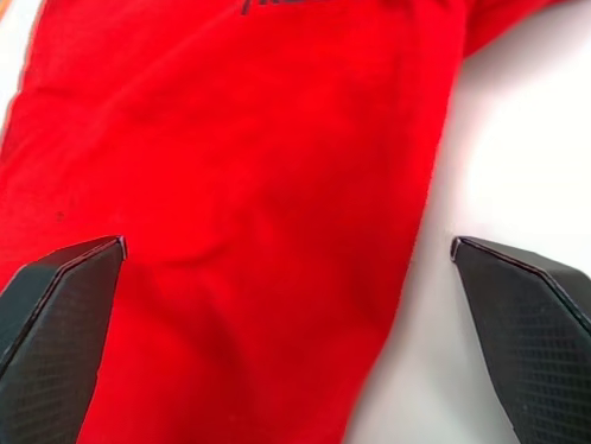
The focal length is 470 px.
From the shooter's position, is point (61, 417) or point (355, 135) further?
point (355, 135)

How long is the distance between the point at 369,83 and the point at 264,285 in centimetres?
5.4

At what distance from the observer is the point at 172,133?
141 millimetres

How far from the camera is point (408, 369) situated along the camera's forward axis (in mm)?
101

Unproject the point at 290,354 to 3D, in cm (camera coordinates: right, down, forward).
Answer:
(-0.1, 2.9, 10.5)

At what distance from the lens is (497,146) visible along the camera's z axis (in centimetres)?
10.3

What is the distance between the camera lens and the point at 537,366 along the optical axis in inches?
2.98

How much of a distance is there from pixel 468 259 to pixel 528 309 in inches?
0.69

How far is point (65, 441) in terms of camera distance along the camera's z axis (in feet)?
0.233

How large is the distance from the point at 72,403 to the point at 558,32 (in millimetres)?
119

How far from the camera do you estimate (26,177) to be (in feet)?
0.615

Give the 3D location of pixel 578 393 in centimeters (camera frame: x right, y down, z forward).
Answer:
(3.9, 2.4, 6.8)

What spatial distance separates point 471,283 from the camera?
0.302ft

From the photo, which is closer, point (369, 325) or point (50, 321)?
point (50, 321)

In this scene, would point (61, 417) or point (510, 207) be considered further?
point (510, 207)

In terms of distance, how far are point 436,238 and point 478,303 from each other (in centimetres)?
1.8

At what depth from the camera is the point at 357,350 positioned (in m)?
0.103

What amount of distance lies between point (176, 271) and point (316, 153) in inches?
1.96

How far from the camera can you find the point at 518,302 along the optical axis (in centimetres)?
8.0

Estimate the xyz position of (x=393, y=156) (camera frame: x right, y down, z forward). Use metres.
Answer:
(0.021, -0.014, 0.101)

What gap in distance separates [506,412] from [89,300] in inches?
2.99
